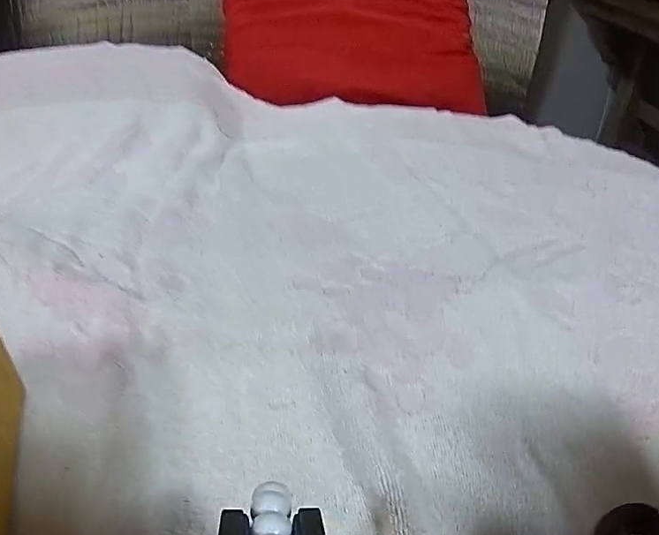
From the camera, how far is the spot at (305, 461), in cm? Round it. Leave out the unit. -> 22
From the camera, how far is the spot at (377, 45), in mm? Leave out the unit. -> 758
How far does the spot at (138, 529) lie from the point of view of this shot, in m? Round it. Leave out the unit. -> 0.18
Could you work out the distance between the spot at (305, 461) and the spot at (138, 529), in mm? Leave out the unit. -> 76
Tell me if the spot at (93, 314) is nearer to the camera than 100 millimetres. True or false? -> False.
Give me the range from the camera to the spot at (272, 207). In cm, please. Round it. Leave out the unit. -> 40
